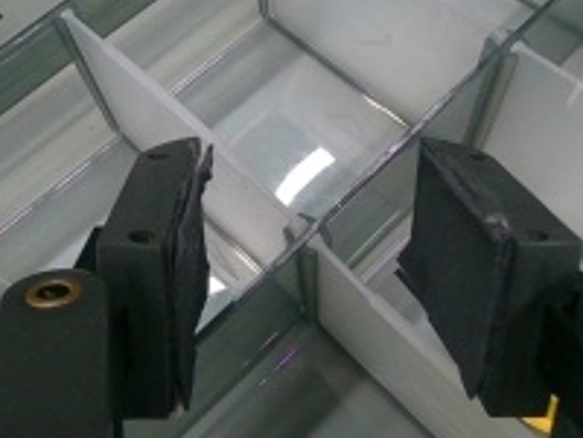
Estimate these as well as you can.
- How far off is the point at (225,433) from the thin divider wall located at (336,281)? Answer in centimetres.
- 4.8 cm
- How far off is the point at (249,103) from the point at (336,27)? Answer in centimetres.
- 2.7 cm
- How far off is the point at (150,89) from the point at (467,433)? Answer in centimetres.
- 6.9 cm
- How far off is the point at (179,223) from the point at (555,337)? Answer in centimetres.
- 4.1 cm
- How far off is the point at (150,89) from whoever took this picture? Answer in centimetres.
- 9.8 cm
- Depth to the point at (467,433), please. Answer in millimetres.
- 91 mm
